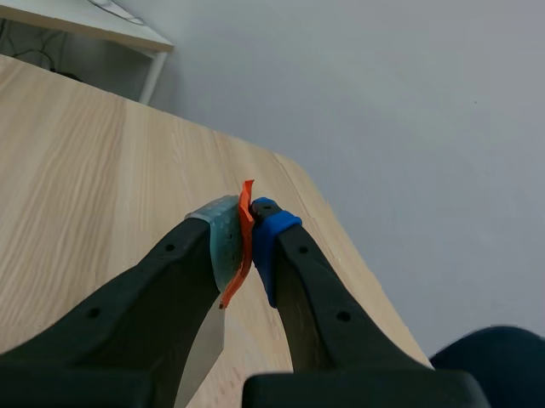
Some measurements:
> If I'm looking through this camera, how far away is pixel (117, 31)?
87.4 centimeters
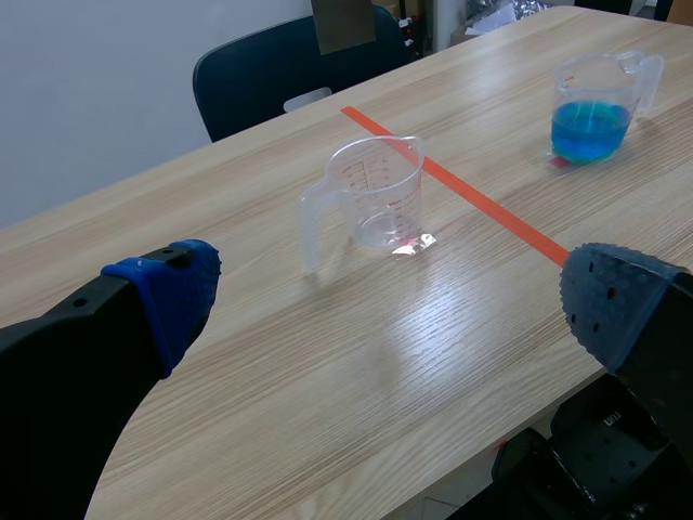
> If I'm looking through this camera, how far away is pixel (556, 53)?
69.3 centimeters
